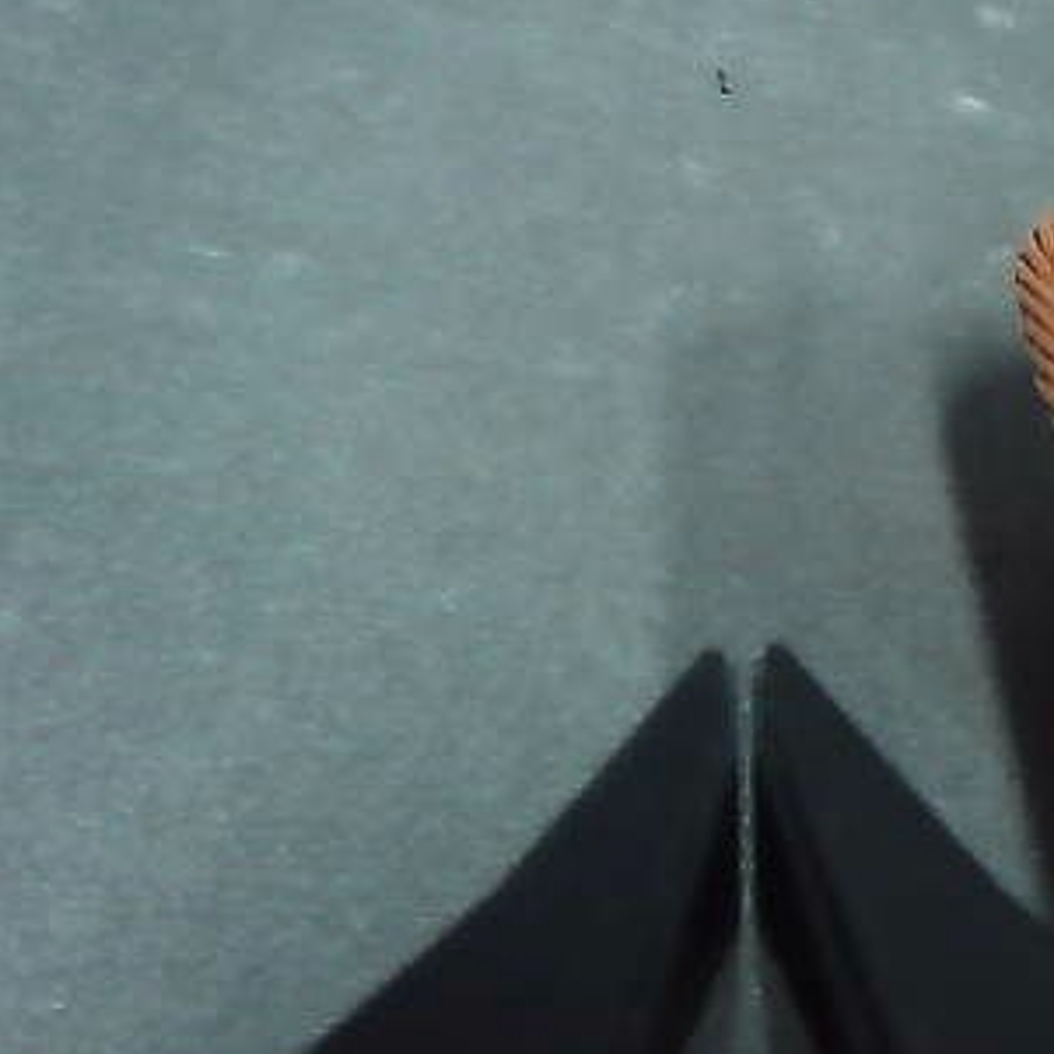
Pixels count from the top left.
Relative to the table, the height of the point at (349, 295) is 0.0 in.
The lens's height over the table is 8.4 in.
